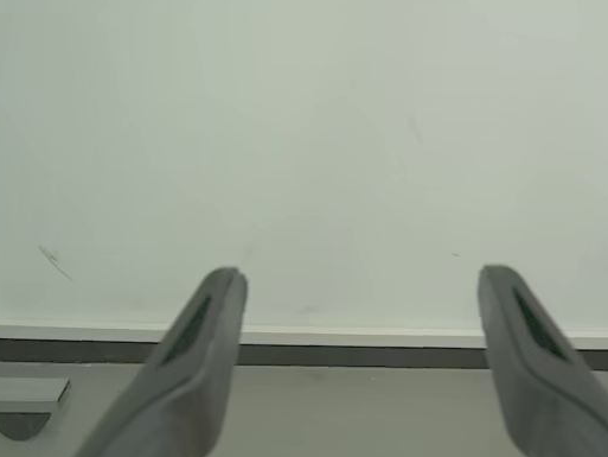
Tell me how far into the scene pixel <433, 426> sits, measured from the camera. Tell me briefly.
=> Roughly 76.1 centimetres from the viewpoint.
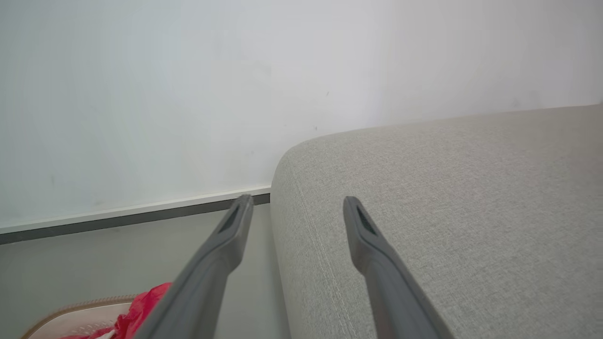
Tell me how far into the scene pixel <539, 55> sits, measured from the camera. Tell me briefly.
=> Roughly 67.0 centimetres from the viewpoint.
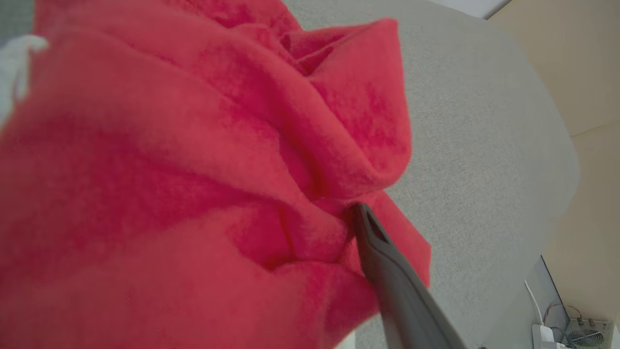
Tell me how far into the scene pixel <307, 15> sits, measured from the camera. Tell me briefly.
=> Roughly 18.9 centimetres from the viewpoint.
